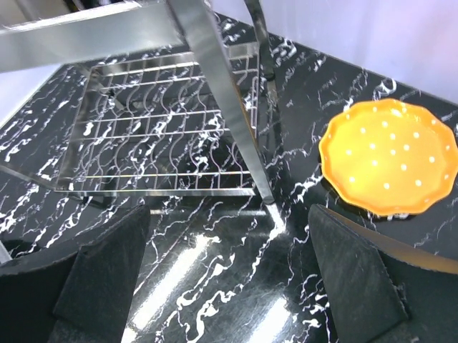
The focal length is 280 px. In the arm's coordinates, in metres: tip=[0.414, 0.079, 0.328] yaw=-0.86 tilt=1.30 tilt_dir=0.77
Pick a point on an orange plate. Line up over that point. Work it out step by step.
Orange plate: pixel (388, 153)
Spot straight below the gripper: (274, 269)
Error right in the image ≈ 0.191 m
Error up in the image ≈ 0.163 m
Image right, in the arm's axes = (cos(yaw), sin(yaw)) = (cos(-0.86), sin(-0.86)) = (0.652, -0.758)
Image up, in the arm's axes = (-sin(yaw), cos(yaw)) = (0.758, 0.652)
Move = error right × image right + error up × image up = 0.191 × (0.652, -0.758) + 0.163 × (0.758, 0.652) = (0.248, -0.039) m
New position = tip + move = (0.414, 0.079) + (0.248, -0.039) = (0.662, 0.040) m
Length of the move = √(0.248² + (-0.039)²) = 0.251 m
Already lined up (within 0.02 m)? 0.251 ≥ 0.02, so no
